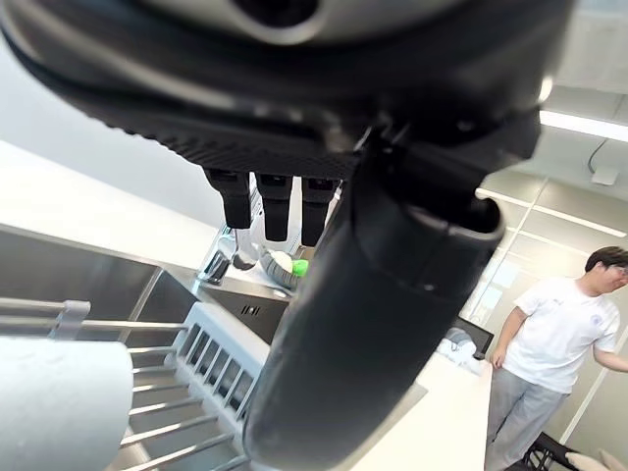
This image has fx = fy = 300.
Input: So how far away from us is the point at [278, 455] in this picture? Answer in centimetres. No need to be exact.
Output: Depth: 9 centimetres.
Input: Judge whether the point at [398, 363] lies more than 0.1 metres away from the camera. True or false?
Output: False.
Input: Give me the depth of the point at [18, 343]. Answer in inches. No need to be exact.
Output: I'd say 7 inches.
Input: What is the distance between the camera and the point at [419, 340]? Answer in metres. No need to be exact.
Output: 0.07 metres from the camera.
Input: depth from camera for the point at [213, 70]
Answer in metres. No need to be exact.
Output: Maybe 0.05 metres.
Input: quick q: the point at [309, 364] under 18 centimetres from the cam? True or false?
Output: True.
